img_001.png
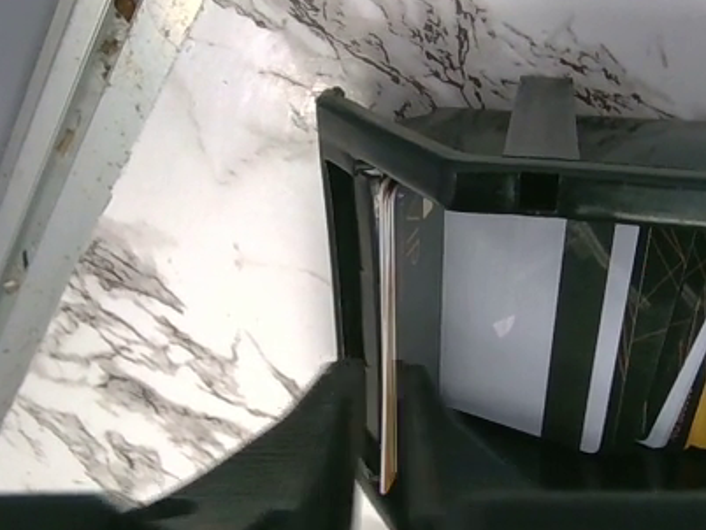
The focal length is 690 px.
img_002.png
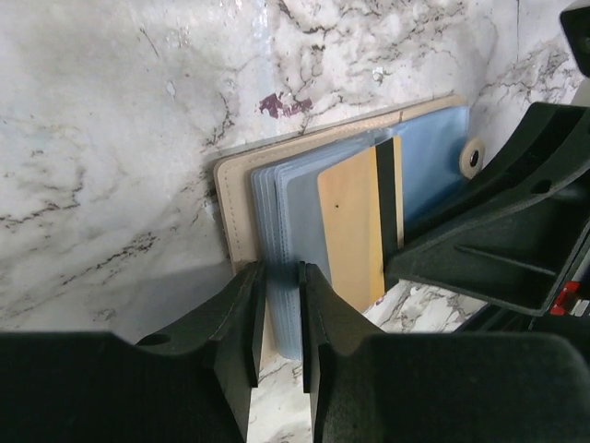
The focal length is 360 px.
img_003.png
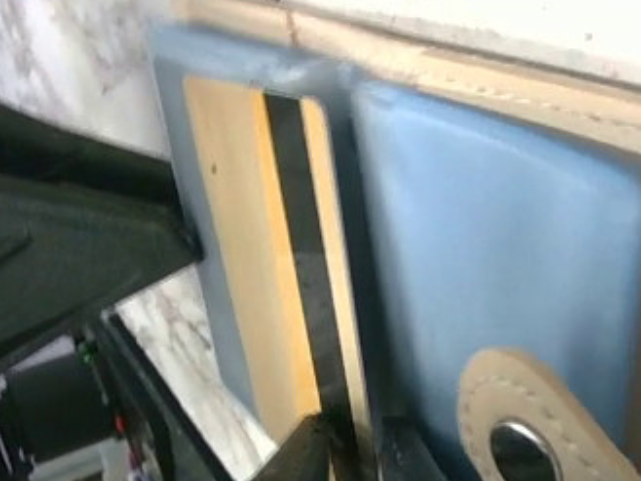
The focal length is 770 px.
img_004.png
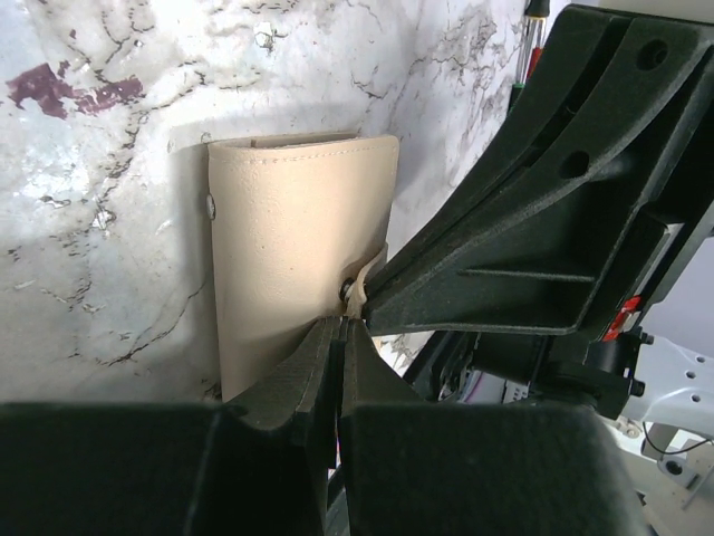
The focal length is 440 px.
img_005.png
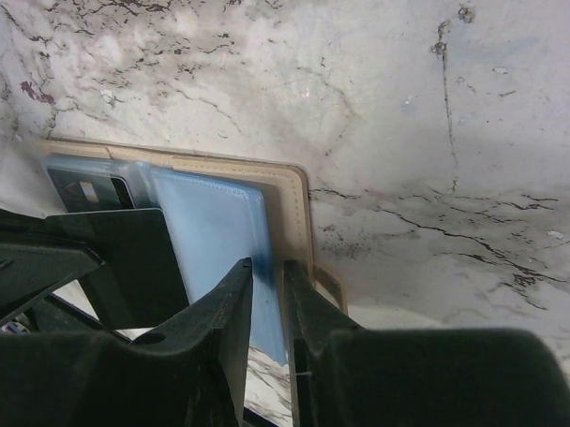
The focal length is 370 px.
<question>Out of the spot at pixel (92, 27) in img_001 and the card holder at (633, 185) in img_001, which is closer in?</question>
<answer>The card holder at (633, 185) in img_001.</answer>
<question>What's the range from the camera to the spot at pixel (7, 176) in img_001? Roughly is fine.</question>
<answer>11in.</answer>
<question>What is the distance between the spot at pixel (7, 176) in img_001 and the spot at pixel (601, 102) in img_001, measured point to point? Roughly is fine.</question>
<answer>9in.</answer>
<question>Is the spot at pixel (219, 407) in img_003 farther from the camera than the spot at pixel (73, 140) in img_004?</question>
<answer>Yes.</answer>
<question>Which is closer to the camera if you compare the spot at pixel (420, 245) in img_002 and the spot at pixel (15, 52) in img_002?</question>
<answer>The spot at pixel (15, 52) in img_002.</answer>
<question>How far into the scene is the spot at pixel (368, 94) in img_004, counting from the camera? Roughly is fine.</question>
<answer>7in.</answer>
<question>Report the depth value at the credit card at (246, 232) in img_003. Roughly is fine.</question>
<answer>6in.</answer>
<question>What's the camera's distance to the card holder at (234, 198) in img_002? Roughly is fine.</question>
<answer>5in.</answer>
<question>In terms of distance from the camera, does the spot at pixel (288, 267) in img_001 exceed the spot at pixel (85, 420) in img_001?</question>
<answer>No.</answer>
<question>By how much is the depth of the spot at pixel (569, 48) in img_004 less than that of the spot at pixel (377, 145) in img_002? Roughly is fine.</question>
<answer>1in.</answer>
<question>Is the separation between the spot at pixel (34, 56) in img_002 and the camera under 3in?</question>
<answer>No.</answer>
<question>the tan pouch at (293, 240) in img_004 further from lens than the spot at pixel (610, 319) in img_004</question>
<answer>No.</answer>
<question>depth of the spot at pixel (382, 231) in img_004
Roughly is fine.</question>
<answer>6in.</answer>
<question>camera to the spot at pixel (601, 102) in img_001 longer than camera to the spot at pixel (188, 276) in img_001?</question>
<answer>No.</answer>
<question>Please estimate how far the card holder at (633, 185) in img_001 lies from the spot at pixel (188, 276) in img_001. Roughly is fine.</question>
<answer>7in.</answer>
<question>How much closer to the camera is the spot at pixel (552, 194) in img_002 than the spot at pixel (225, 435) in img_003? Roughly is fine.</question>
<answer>5in.</answer>
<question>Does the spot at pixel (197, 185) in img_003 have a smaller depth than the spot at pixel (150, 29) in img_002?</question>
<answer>No.</answer>
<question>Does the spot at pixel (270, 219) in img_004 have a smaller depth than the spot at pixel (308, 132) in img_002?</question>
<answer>Yes.</answer>
